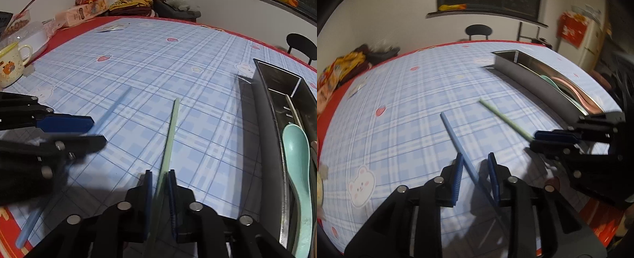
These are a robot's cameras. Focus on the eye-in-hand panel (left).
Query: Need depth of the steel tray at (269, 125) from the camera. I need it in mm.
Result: Depth: 128 mm.
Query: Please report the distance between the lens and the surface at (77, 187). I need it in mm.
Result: The camera is 127 mm from the surface at (77, 187).
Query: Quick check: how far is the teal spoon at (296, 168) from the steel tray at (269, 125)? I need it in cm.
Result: Close to 5.0 cm.
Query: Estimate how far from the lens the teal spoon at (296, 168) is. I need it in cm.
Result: 10.8 cm from the camera.
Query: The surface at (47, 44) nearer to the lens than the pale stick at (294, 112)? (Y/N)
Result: N
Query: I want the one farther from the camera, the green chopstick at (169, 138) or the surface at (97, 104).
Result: I think the surface at (97, 104).
